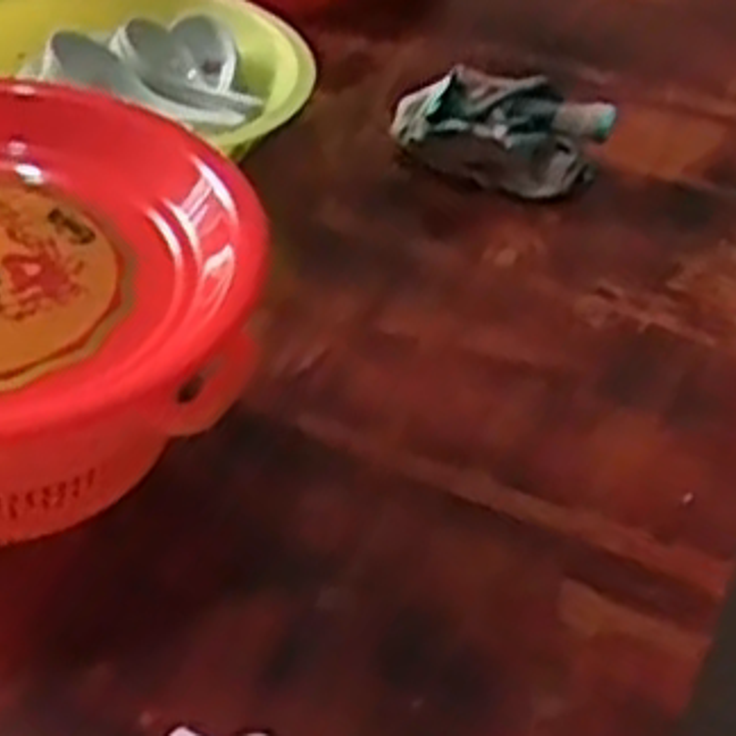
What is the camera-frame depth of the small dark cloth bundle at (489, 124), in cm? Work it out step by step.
Edge pixels: (396, 104), (591, 173)
Actual size across the line of sight ~ 12.4 cm
Size in the image = sqrt((591 - 396)**2 + (173 - 104)**2) = 207 px
Focal length ~ 1400 px
Depth = focal length * actual size / size in the image = 1400 * 12.4 / 207 = 83.9 cm
